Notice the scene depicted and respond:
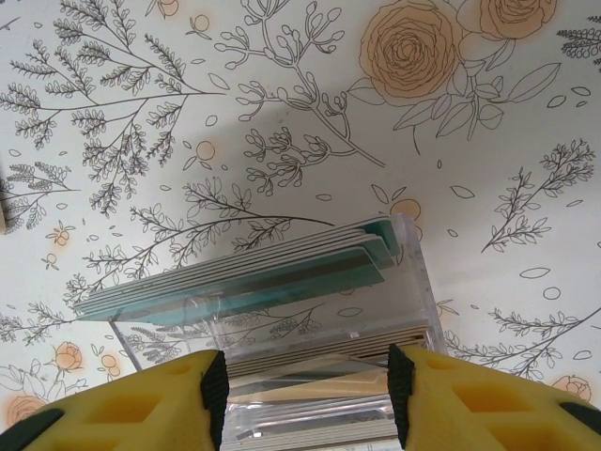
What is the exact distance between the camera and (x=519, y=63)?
139 millimetres

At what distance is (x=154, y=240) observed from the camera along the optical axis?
0.599 feet

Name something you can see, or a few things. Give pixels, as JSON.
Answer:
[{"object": "clear plastic box", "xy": [413, 272]}]

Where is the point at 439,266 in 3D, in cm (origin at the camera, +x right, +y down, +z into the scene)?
(5.9, 1.8, 15.8)

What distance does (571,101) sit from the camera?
0.138 meters

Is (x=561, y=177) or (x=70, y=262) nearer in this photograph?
(x=561, y=177)

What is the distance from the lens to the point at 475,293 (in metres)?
0.157

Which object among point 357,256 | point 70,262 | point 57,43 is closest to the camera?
point 357,256

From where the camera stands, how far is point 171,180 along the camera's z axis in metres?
0.175

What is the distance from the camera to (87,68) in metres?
0.173

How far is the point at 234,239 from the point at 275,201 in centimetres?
2.7

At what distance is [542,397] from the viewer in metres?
0.064

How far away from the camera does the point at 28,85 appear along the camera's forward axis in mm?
180

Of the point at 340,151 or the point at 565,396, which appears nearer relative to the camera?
the point at 565,396

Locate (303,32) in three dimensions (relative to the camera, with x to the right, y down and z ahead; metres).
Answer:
(0.000, -0.080, 0.152)

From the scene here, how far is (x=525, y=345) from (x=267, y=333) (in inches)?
4.56

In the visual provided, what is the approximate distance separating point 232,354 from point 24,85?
0.557ft

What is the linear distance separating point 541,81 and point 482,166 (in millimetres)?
38
